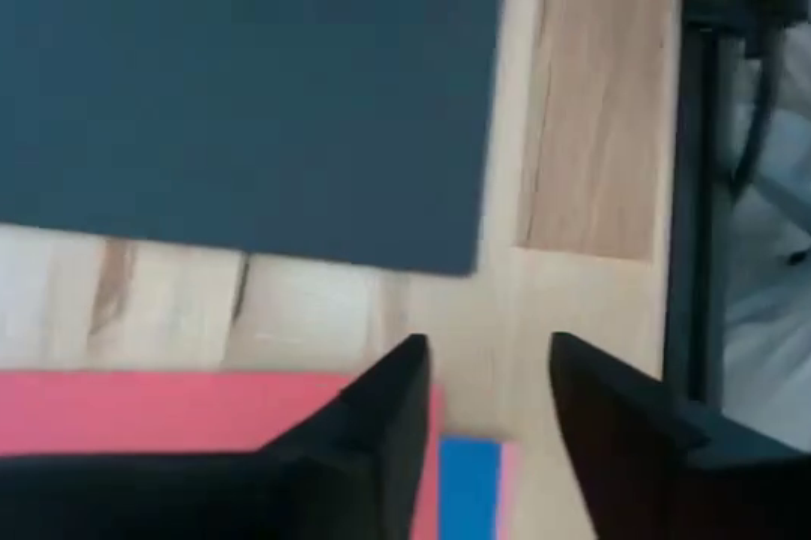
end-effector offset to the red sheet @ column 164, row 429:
9.8 cm left, 4.0 cm down and 2.6 cm forward.
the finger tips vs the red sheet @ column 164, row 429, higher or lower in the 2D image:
Higher.
